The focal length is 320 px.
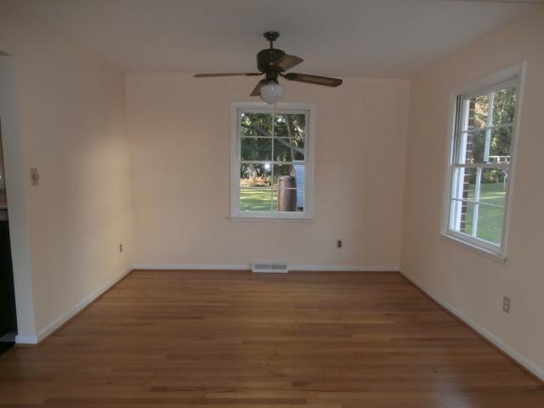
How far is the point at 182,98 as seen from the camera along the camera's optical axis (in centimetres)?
392

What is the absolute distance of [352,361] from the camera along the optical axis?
2268mm

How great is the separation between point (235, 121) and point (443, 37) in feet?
7.69

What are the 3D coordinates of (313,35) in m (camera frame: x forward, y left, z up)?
(2.68, -0.35, 1.43)

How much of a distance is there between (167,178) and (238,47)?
188cm

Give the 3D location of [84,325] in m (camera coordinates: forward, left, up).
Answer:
(2.75, 1.62, -1.05)

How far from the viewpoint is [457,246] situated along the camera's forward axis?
9.81ft

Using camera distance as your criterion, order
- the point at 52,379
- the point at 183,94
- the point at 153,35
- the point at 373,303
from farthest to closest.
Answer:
1. the point at 183,94
2. the point at 373,303
3. the point at 153,35
4. the point at 52,379

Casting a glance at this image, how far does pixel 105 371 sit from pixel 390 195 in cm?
358

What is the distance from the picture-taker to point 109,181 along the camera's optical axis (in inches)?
139

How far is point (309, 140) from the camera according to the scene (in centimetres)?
405

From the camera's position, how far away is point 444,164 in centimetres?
321

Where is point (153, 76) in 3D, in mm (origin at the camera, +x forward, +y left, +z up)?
(3879, 1452, 1566)

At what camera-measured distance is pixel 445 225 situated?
323cm

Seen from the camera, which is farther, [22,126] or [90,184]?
[90,184]

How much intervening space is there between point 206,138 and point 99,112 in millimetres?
1210

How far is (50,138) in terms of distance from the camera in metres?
2.58

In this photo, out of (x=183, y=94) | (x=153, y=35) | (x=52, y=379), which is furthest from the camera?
(x=183, y=94)

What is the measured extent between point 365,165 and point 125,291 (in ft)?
10.6

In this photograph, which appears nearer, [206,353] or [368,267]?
[206,353]

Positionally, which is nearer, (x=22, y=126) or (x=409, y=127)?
(x=22, y=126)

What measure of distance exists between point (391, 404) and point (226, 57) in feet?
10.5

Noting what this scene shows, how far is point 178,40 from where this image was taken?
2807mm
